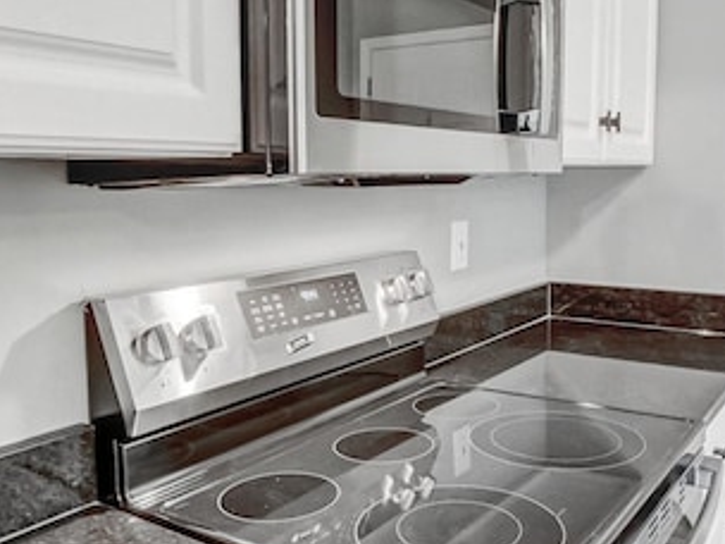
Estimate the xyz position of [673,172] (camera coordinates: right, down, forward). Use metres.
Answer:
(0.87, -0.28, 2.09)

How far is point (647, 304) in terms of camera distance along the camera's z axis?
2.17 meters

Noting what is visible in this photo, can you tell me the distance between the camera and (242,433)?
1221mm

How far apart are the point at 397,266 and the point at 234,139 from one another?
0.74 meters

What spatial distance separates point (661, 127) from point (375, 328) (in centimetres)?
116

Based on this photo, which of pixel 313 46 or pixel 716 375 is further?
pixel 716 375

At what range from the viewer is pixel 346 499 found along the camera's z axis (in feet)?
3.46

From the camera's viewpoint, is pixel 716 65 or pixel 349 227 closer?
pixel 349 227

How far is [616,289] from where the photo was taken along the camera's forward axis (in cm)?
221

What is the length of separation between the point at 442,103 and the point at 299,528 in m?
0.57

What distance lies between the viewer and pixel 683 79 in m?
2.04

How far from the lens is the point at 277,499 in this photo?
41.7 inches

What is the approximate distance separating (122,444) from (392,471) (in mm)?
377

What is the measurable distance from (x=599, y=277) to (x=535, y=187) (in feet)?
1.07

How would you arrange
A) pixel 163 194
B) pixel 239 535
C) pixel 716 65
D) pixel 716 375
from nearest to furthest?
1. pixel 239 535
2. pixel 163 194
3. pixel 716 375
4. pixel 716 65

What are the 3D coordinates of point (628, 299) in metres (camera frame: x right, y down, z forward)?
(0.77, 0.08, 2.20)

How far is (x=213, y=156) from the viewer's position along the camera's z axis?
823 millimetres

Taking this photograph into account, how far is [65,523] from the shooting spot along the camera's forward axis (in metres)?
1.01

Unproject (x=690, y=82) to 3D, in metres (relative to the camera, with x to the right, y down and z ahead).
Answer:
(0.90, -0.52, 2.03)

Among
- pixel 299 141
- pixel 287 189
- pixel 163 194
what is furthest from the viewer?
pixel 287 189

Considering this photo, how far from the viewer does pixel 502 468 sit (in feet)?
3.78

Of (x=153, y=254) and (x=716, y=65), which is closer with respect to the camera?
(x=153, y=254)

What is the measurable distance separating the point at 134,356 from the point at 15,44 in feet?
1.60
